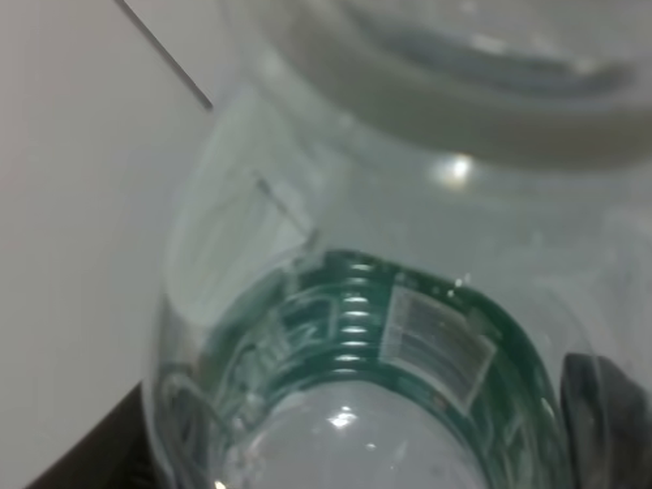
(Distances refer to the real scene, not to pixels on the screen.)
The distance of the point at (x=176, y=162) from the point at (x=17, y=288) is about 5.1 inches.
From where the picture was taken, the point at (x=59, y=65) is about 13.3 inches away.
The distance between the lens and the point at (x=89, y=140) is 13.6 inches.
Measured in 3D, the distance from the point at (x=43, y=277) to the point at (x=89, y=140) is 3.2 inches.
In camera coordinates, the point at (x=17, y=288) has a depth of 15.6 inches.
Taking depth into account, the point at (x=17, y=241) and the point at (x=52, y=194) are 1.5 inches apart.
